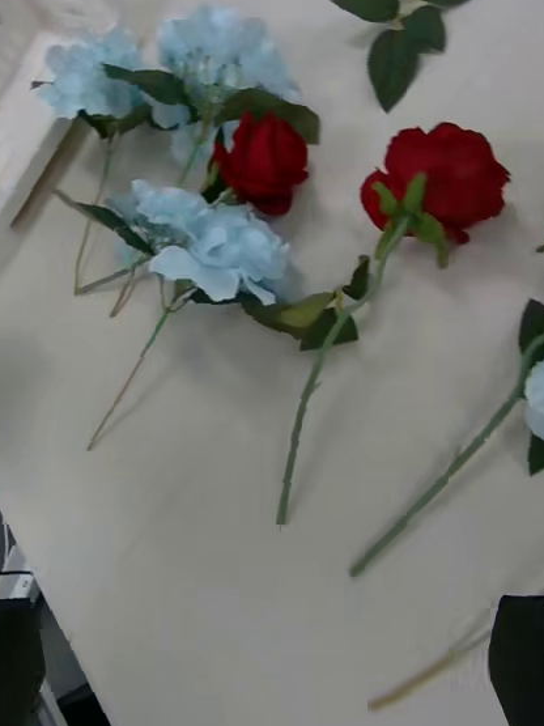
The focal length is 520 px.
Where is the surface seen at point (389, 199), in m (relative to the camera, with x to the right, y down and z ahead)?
(0.081, -0.114, 0.358)

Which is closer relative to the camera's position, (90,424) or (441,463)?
(441,463)

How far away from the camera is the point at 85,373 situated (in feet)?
1.801

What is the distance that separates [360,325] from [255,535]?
183 mm

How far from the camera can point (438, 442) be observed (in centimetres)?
35.2

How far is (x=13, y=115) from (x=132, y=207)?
1.714ft

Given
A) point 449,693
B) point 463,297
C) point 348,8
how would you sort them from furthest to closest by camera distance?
point 348,8 → point 463,297 → point 449,693

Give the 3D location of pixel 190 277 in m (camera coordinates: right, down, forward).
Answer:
(-0.059, -0.062, 0.371)

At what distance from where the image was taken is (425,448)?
13.99 inches

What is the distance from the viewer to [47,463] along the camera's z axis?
544 mm

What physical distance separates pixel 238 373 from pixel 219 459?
2.98 inches

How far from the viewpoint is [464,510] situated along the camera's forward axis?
0.333 meters

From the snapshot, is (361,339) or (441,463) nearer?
(441,463)

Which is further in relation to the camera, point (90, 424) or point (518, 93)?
point (90, 424)

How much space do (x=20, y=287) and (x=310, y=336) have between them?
1.471ft

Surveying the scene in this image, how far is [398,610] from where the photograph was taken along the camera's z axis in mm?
337

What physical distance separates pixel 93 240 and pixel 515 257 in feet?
1.505

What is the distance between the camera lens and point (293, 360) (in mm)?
424

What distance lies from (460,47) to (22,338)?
0.556m

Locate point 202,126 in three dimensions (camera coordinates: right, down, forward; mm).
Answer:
(-74, -252, 539)

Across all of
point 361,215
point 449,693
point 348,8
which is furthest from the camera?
point 348,8

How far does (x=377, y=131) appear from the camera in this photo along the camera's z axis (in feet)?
1.452

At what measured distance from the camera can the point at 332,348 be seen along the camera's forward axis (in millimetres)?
409
